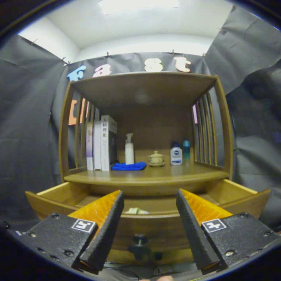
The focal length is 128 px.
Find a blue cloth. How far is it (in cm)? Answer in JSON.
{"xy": [128, 166], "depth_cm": 53.3}
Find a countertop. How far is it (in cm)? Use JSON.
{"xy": [149, 176], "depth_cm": 40.7}
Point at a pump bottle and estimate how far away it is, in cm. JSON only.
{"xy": [129, 149], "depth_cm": 63.6}
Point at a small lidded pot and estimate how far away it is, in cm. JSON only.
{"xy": [156, 157], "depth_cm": 60.4}
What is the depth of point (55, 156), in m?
1.015
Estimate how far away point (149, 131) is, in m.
0.696
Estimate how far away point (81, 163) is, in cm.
47.7
